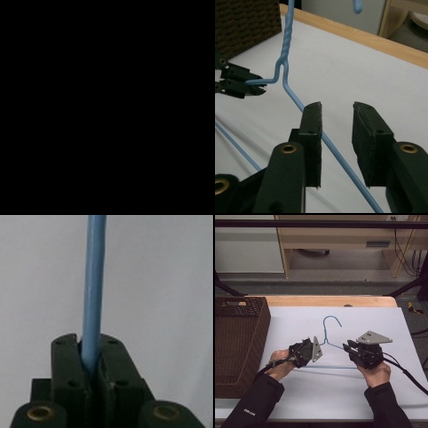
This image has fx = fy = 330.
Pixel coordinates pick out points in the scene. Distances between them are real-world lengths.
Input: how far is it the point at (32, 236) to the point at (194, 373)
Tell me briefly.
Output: 0.169 m
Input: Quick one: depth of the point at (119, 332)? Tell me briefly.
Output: Depth: 0.203 m.
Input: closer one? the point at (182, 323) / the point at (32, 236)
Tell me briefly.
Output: The point at (182, 323).
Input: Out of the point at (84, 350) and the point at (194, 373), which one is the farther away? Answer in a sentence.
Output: The point at (194, 373) is further away.
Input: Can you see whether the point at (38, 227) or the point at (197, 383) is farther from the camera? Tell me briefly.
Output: Probably the point at (38, 227).
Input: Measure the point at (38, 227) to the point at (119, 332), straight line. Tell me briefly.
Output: Just about 0.123 m.
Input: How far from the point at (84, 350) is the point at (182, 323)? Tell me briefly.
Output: roughly 0.107 m
